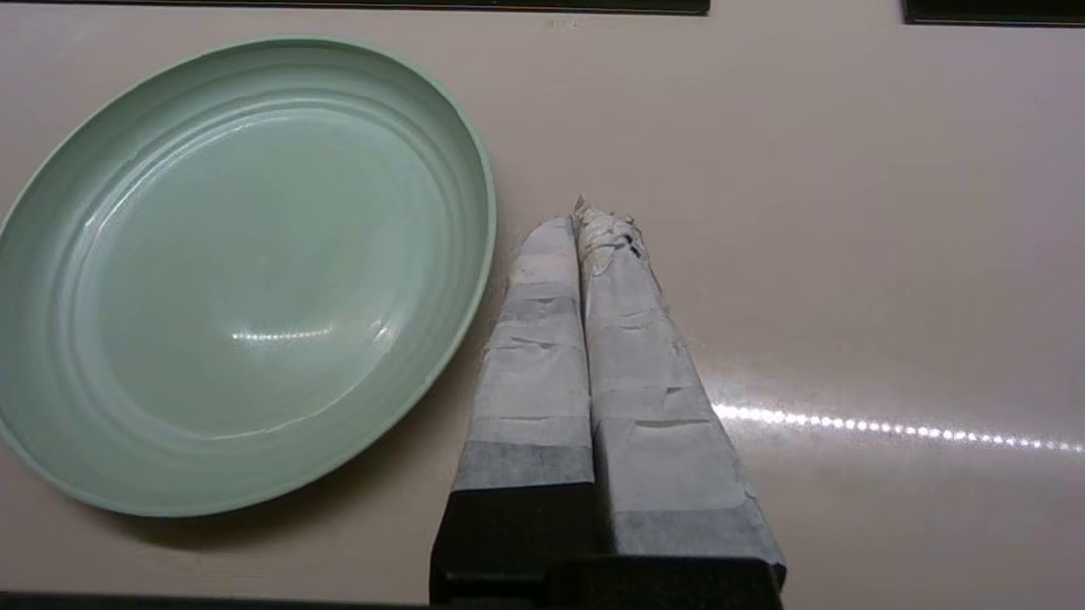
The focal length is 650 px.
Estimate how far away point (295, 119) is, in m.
0.289
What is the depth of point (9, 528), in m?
0.226
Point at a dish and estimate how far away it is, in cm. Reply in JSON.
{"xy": [231, 275], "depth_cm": 25.9}
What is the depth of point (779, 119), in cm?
26.6
